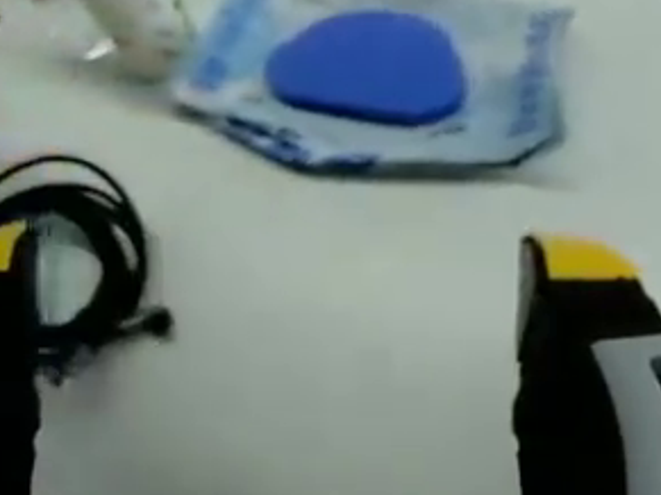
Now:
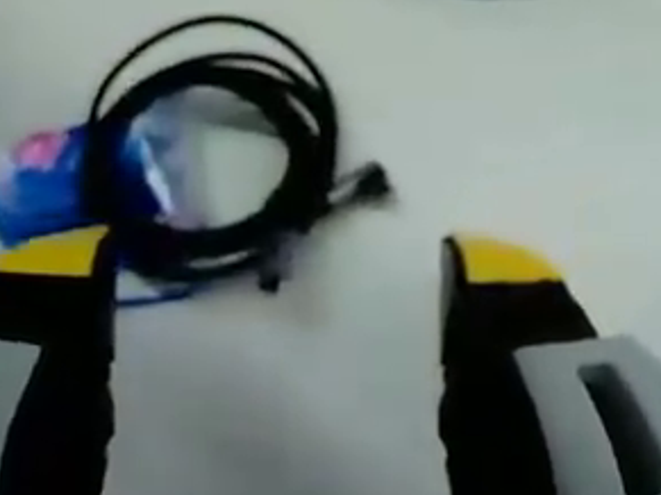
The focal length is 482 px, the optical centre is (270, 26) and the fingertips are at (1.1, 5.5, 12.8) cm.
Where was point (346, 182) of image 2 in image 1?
[139, 315]
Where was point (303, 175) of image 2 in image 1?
[110, 301]
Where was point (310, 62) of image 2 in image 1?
[132, 214]
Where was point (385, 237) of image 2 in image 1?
[160, 365]
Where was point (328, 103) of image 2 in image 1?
[143, 248]
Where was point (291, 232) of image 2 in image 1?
[85, 345]
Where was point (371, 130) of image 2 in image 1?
[173, 277]
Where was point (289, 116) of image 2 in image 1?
[112, 250]
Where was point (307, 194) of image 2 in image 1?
[111, 316]
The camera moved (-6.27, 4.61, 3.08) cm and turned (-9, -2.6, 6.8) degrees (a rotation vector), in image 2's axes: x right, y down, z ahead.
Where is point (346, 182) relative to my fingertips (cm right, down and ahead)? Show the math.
Same point in image 1: (139, 315)
Lens distortion: too large to triangulate
Estimated depth ≈ 16.6 cm
Right of the camera ≈ 2.7 cm
Down from the camera ≈ 5.6 cm
From the fingertips = (right, down, depth) - fingertips = (2.7, 5.6, 16.6) - (1.1, 5.5, 12.8) = (1.6, 0.1, 3.8) cm
Between the fingers? no
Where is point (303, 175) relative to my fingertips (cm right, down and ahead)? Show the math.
Same point in image 1: (110, 301)
Lens distortion: too large to triangulate
Estimated depth ≈ 16.3 cm
Right of the camera ≈ 1.2 cm
Down from the camera ≈ 5.3 cm
From the fingertips = (right, down, depth) - fingertips = (1.2, 5.3, 16.3) - (1.1, 5.5, 12.8) = (0.1, -0.2, 3.5) cm
Between the fingers? no
